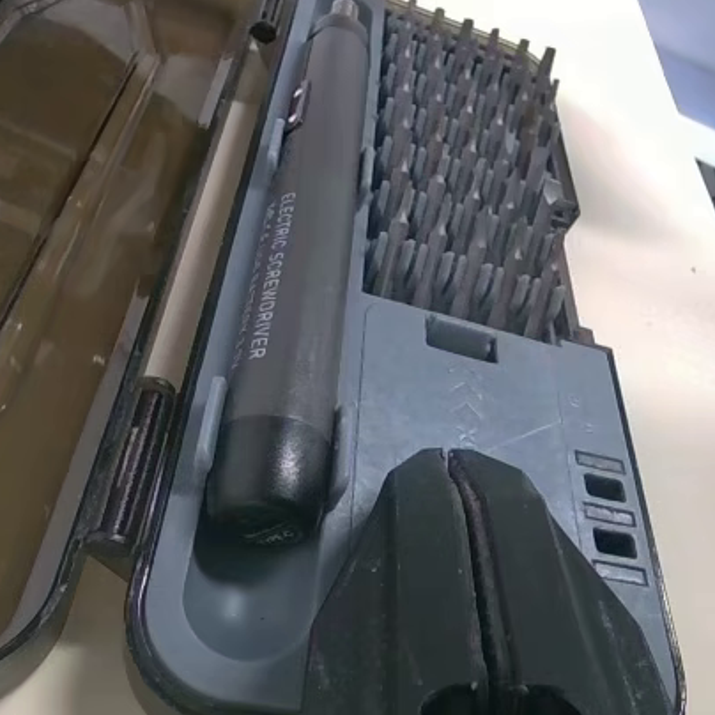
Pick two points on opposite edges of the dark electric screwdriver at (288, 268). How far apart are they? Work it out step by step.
Physical size ≈ 1.6 cm
Endpoints: (256, 262), (346, 279)
Size in the image = √((346 - 256)² + (279 - 262)²) = 92 px
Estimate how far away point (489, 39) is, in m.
0.21
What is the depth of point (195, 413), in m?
0.10
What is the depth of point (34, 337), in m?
0.12
